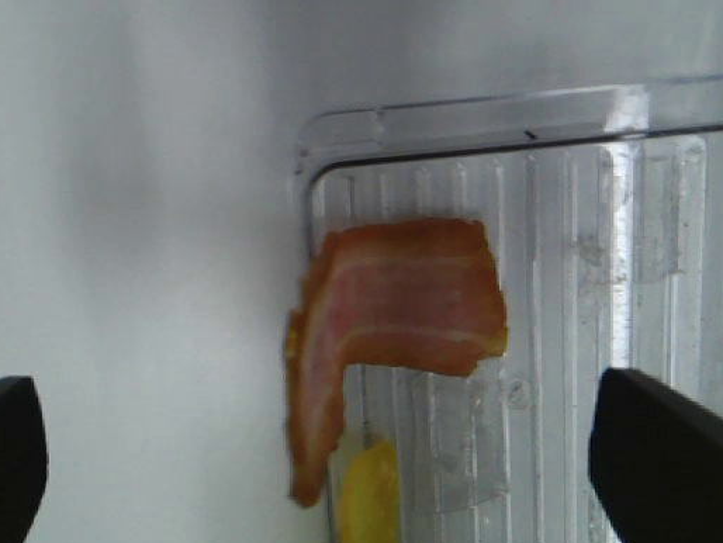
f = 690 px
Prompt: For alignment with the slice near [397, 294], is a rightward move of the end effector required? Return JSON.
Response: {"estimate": true}

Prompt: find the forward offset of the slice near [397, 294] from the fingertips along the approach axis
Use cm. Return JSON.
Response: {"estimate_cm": 9.0}

